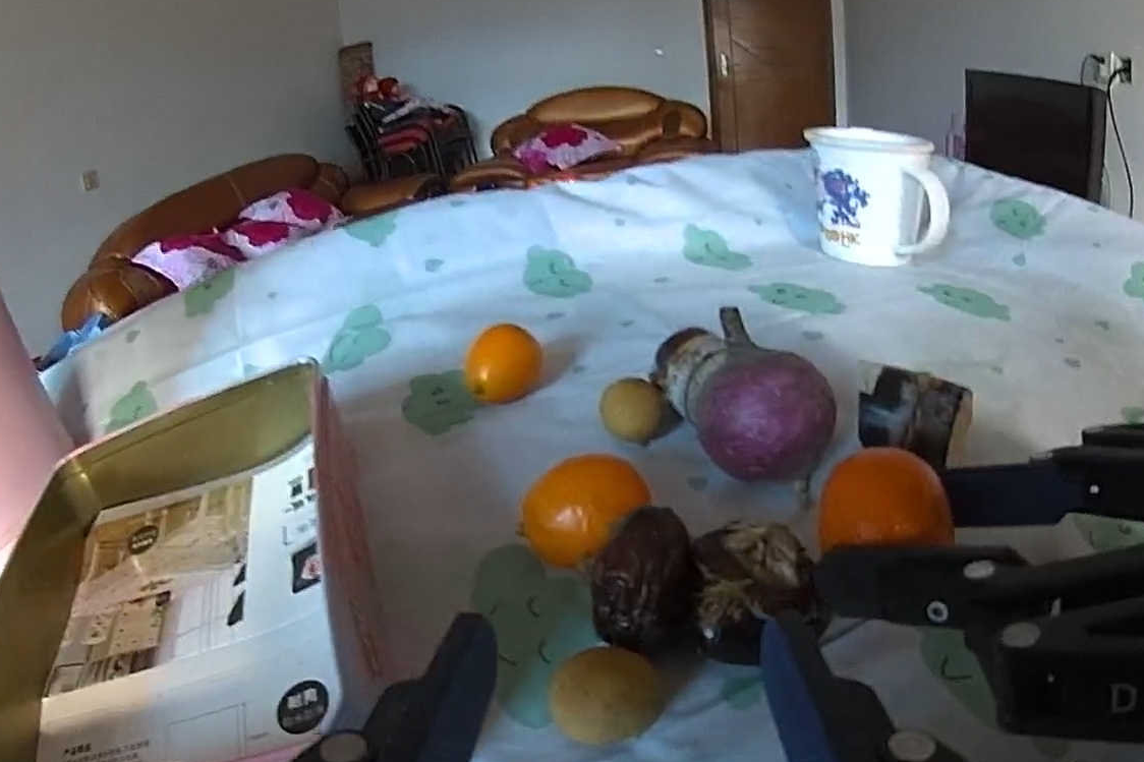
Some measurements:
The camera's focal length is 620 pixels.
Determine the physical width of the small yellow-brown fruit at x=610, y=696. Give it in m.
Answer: 0.028 m
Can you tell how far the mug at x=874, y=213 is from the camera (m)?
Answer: 0.393 m
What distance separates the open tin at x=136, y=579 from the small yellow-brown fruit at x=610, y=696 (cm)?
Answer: 21.5 cm
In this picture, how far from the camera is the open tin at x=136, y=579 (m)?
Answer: 0.201 m
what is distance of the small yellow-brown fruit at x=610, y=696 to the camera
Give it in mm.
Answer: 137 mm
